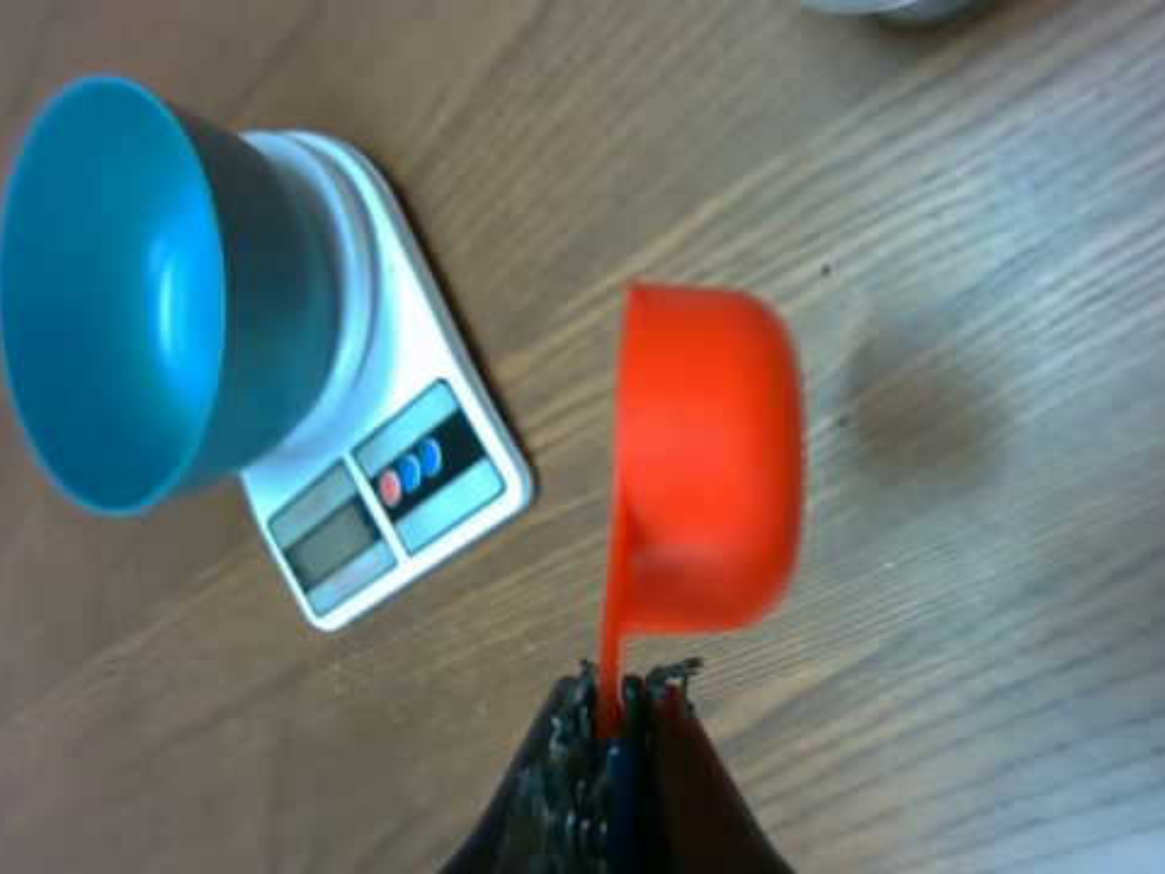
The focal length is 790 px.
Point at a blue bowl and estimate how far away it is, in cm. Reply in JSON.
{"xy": [163, 270], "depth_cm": 37.7}
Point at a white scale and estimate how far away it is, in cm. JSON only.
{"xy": [394, 474], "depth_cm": 34.4}
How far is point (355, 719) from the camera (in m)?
0.395
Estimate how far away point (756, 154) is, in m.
0.275
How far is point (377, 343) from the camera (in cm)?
34.0
